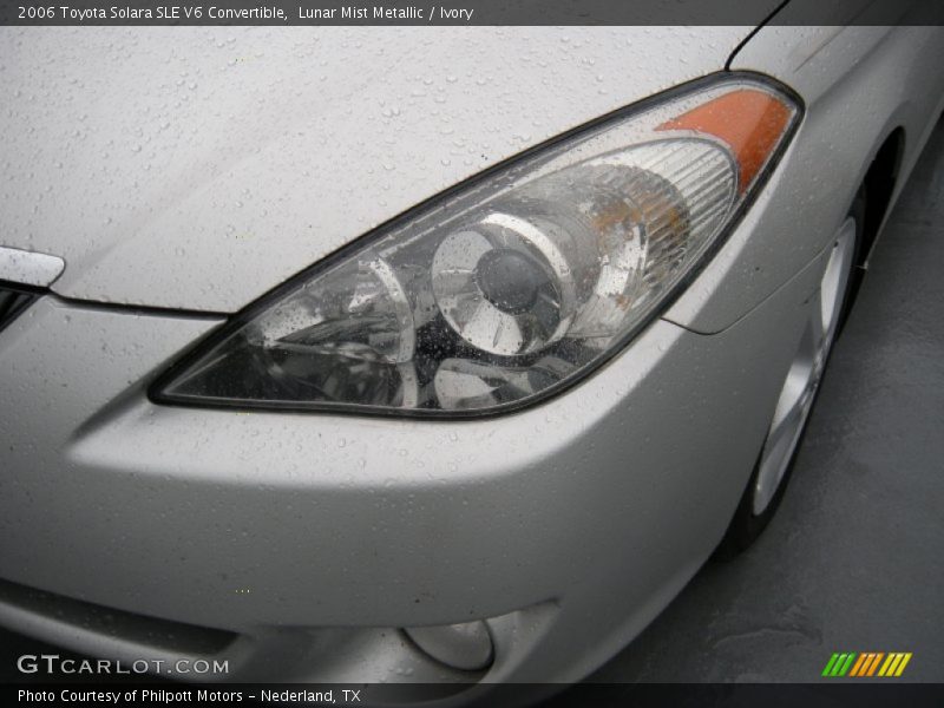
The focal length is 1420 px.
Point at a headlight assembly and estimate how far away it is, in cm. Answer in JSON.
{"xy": [507, 268], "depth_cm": 141.0}
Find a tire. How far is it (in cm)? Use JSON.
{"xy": [793, 437], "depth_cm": 192.7}
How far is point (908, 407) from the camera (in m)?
2.190
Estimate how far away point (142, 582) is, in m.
1.406
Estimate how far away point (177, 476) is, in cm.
136.3
